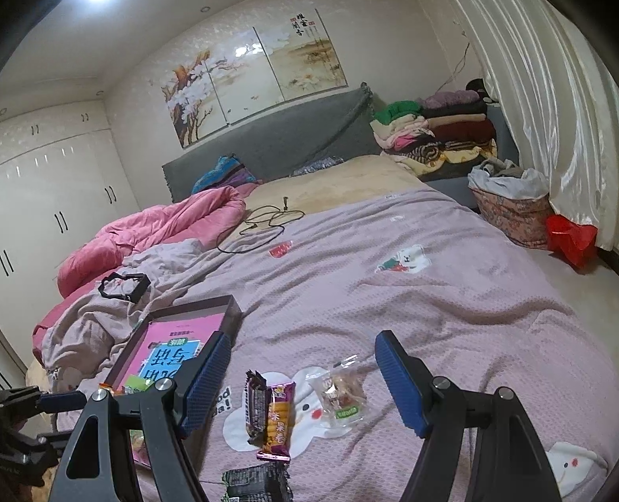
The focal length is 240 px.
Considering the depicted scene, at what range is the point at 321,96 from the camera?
192.3 cm

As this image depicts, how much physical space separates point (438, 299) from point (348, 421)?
16.7 centimetres

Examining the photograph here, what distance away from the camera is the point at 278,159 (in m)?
2.013

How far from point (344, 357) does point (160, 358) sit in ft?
1.017

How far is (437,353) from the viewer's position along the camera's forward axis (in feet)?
0.699

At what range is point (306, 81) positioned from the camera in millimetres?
1867

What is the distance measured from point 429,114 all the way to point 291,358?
176.3cm

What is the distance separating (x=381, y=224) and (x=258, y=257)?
295 mm

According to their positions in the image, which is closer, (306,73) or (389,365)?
(389,365)

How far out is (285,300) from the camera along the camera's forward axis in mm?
378

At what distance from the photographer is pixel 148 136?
7.045 ft

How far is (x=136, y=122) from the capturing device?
2065 millimetres

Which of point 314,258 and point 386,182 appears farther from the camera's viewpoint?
point 386,182

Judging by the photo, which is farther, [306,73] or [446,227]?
[306,73]

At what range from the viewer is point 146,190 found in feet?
7.965

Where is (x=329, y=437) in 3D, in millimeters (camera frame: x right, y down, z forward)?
(19, 164, 168)

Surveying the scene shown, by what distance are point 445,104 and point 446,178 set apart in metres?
0.581

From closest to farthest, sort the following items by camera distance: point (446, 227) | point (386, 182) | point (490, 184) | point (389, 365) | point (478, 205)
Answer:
point (389, 365) < point (446, 227) < point (386, 182) < point (490, 184) < point (478, 205)

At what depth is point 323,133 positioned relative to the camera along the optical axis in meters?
1.888

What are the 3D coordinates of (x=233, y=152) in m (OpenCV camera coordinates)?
(-0.696, -0.927, 2.045)

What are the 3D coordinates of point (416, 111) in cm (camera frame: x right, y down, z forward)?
(74.7, -99.2, 138.0)

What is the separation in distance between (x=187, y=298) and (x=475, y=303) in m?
0.514

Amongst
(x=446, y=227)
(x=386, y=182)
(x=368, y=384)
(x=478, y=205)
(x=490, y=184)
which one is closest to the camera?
(x=368, y=384)
